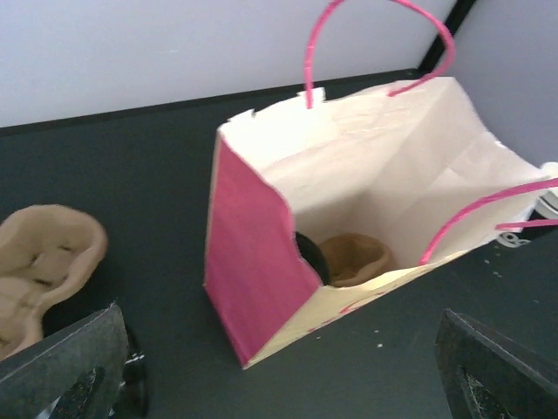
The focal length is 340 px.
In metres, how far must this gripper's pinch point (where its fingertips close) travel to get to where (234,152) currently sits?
0.13

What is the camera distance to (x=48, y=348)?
67 mm

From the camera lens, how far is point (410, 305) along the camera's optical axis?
1.526ft

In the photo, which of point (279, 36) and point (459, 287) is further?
point (279, 36)

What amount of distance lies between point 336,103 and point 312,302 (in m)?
0.15

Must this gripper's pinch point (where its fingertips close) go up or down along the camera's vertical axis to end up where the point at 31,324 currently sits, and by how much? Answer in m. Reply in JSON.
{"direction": "down", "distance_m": 0.071}

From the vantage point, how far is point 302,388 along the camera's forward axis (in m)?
0.38

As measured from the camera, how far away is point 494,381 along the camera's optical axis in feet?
0.23

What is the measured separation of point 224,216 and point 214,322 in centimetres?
19.9

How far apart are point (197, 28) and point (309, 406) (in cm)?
55.4

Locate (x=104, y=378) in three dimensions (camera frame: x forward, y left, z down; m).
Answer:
(0.084, 0.044, 0.041)

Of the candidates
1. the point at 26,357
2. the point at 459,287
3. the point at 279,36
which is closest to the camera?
the point at 26,357

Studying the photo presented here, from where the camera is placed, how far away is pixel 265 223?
0.20 m

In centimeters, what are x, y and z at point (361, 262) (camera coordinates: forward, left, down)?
(44.7, -10.7, 6.6)

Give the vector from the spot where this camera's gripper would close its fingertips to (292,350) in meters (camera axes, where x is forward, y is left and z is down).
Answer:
(0.306, -0.014, 0.130)

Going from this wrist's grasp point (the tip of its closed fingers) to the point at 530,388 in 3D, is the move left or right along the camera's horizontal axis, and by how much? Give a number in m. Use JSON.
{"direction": "right", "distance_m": 0.044}

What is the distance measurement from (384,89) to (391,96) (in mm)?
14

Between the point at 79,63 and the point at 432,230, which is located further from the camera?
the point at 79,63

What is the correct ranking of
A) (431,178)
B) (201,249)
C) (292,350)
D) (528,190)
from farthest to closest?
1. (201,249)
2. (292,350)
3. (431,178)
4. (528,190)

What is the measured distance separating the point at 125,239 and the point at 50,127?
251 millimetres

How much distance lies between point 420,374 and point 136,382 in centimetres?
32.8

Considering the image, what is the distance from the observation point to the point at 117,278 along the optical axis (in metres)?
0.41

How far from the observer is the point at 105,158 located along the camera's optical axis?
0.51 m

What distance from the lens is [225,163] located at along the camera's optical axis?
0.21 m

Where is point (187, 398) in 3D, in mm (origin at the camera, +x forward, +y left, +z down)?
(353, 96, 194)

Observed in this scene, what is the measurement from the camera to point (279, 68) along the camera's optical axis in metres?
0.67

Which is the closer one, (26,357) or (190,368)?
(26,357)
